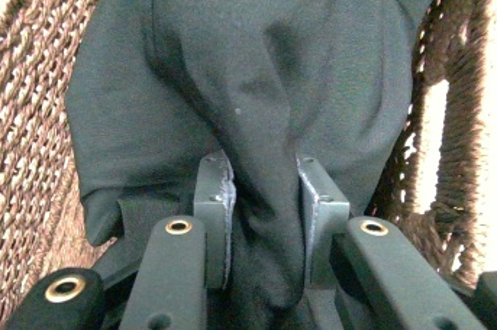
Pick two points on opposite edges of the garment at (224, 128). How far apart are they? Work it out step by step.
True span ≈ 11.6 cm
Opposite edges: (68, 91), (381, 166)
Apparent span = √((381 − 68)² + (166 − 91)²) = 322 px
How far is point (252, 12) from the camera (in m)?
0.080
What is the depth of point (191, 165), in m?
0.116
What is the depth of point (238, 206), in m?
0.094
